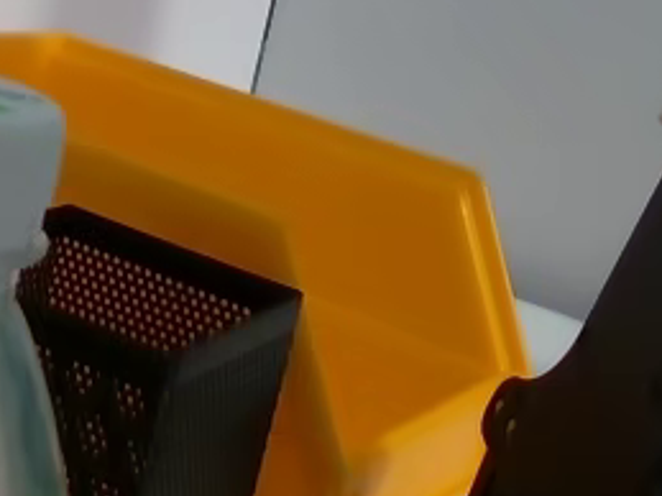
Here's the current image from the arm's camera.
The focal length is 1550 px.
**depth of point (512, 320) relative to point (185, 231), how much more
Give it in cm. Round it.**
Around 11 centimetres deeper.

**Find which of point (446, 320) and point (54, 323) lies farther from the camera.**
My answer is point (446, 320).

**Which is nearer to us in this shot, point (261, 170) or point (486, 37)?**
Point (261, 170), it seems.

